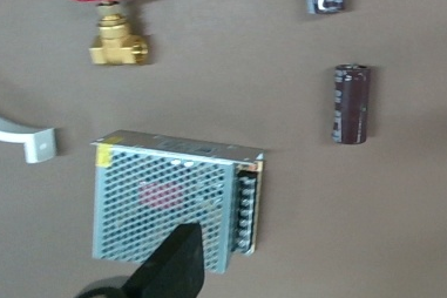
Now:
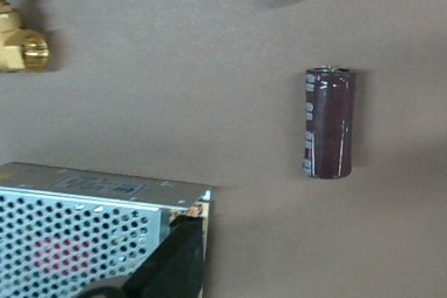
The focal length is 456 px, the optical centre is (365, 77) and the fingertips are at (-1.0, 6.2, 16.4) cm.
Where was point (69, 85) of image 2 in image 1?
[162, 74]
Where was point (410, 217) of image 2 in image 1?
[409, 174]
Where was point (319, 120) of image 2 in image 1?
[345, 103]
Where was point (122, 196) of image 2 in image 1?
[205, 154]
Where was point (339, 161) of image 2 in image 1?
[358, 132]
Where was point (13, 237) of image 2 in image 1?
[130, 181]
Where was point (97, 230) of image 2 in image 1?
[189, 177]
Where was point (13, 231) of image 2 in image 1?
[130, 177]
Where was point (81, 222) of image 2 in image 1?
[177, 172]
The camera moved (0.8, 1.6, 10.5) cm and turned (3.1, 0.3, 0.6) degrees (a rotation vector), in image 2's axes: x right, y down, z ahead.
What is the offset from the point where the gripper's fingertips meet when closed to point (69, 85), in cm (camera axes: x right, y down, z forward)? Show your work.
Same point in image 1: (162, 74)
Lens distortion: small
Without the rotation = (162, 74) rotated by (-3.1, -0.3, -0.6) degrees = (159, 101)
Parallax in x = 159 − 69 = 90 px
Pixels from centre = 159 − 365 = -206 px
Depth = (focal length × move right − pixels from centre × move ahead) / parallax = (456 × 0.8 − (-206) × 10.5) / 90 = (364.8 − (-2163)) / 90 = 2527.8 / 90 = 28.1 cm
Right of the camera ≈ -18.4 cm
Down from the camera ≈ 0.4 cm
Offset = (right, down, depth) − fingertips = (-18.4, 0.4, 28.1) − (-1.0, 6.2, 16.4) = (-17.4, -5.8, 11.7) cm
Would the fingertips close on that exact spot? no
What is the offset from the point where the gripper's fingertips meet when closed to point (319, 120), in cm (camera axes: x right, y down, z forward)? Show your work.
Same point in image 1: (345, 103)
Lens distortion: small
Without the rotation = (345, 103) rotated by (-3.1, -0.3, -0.6) degrees = (343, 128)
Parallax in x = 343 − 319 = 24 px
Pixels from centre = 343 − 365 = -22 px
Depth = (focal length × move right − pixels from centre × move ahead) / parallax = (456 × 0.8 − (-22) × 10.5) / 24 = (364.8 − (-231)) / 24 = 595.8 / 24 = 24.8 cm
Right of the camera = (x − centre x) × depth / focal length = (319 − 365) × 24.8 / 456 = -2.5 cm
Down from the camera = (y − centre y) × depth / focal length = (120 − 77) × 24.8 / 456 = 2.3 cm
Offset = (right, down, depth) − fingertips = (-2.5, 2.3, 24.8) − (-1.0, 6.2, 16.4) = (-1.5, -3.9, 8.4) cm
Would the fingertips close on that exact spot? no
